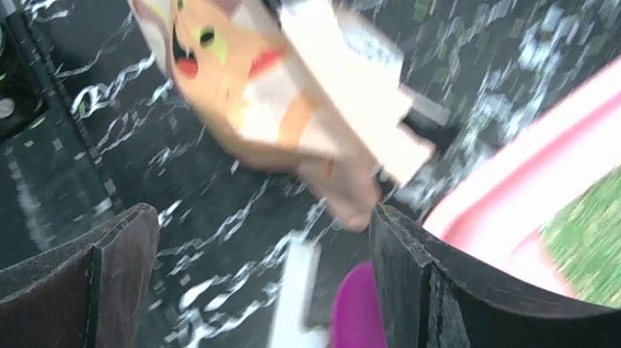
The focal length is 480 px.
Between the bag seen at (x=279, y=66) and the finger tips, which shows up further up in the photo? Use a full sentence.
The bag seen at (x=279, y=66) is further up in the photo.
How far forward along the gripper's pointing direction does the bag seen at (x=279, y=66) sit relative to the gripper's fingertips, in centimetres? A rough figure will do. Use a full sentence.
The gripper's remaining advance to be level with the bag is 11 centimeters.
